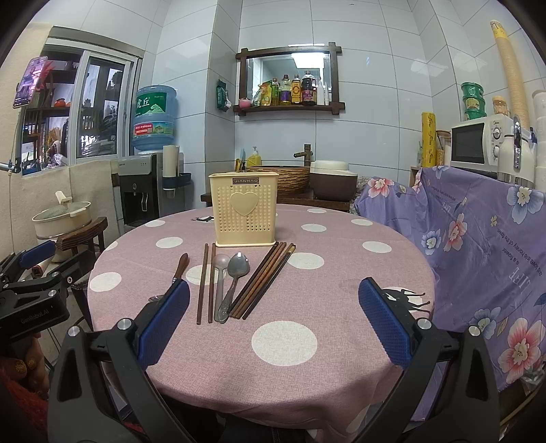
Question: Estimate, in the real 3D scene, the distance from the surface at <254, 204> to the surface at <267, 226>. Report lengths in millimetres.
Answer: Somewhere around 54 millimetres.

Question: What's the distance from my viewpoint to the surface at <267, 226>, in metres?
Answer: Estimated at 0.445 metres.

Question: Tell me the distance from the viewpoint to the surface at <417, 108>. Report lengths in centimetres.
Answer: Its depth is about 106.5 centimetres.

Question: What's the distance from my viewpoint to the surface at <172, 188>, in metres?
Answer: About 0.990 metres from the camera.

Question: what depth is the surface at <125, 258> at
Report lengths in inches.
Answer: Its depth is about 14.2 inches.

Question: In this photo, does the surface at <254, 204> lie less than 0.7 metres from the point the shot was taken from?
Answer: yes

